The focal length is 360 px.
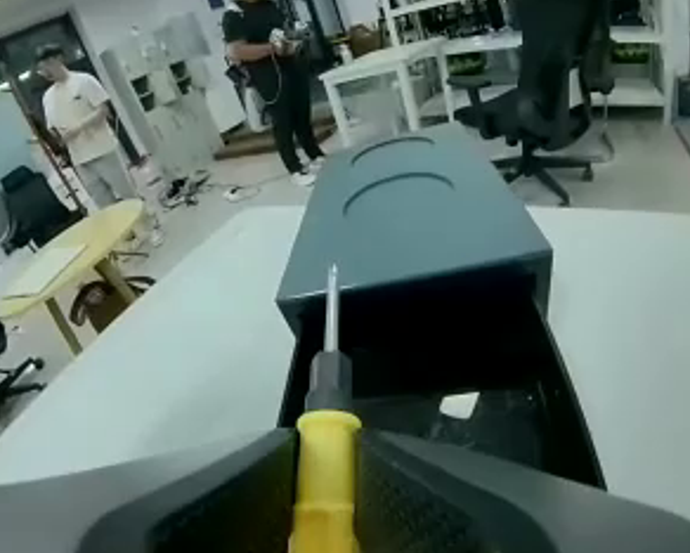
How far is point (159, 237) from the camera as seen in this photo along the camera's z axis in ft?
9.515

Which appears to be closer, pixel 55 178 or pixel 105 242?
pixel 105 242

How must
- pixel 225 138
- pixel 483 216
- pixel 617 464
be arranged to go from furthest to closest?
1. pixel 225 138
2. pixel 483 216
3. pixel 617 464

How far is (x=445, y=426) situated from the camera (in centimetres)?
19.3

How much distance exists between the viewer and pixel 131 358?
1.039ft

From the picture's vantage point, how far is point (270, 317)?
305mm

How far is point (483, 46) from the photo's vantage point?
2.253 m

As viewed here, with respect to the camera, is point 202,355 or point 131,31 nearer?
point 202,355

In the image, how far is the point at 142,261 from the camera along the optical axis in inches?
103.75

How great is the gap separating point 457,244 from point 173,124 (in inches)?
185.96

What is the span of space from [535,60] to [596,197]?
2.584 ft

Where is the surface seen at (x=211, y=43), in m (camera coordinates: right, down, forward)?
(-1.844, -3.249, 4.236)

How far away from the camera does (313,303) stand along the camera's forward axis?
19.7 cm

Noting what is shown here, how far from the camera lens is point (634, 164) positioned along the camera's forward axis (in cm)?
170.6

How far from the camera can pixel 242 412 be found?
0.766 feet

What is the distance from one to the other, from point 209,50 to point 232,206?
2.855m

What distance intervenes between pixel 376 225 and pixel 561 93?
151.3cm

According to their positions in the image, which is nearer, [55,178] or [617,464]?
[617,464]

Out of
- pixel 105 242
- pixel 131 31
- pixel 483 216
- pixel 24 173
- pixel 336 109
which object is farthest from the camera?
pixel 131 31

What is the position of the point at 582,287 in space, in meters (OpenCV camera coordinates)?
(0.169, 0.009, 0.229)

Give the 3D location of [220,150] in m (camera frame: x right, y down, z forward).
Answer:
(-1.657, -1.695, 4.455)

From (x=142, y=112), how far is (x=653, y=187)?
4.746 meters

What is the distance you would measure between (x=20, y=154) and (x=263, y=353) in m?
4.892
